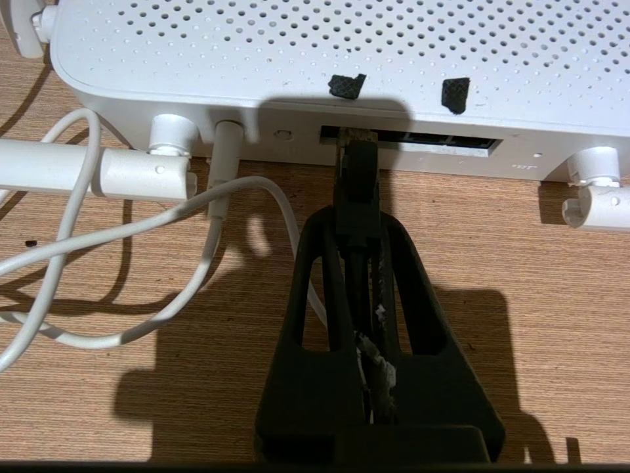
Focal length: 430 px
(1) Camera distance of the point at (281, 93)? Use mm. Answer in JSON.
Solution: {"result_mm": 113}
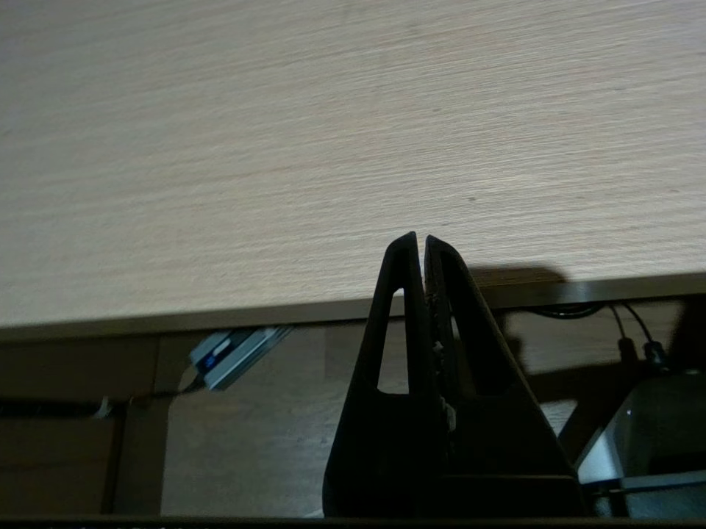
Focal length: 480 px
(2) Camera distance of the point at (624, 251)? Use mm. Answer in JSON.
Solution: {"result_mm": 196}
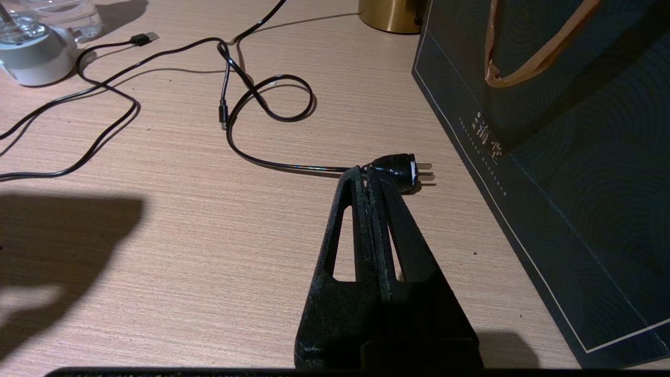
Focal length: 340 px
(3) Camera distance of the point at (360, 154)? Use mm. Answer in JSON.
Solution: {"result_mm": 310}
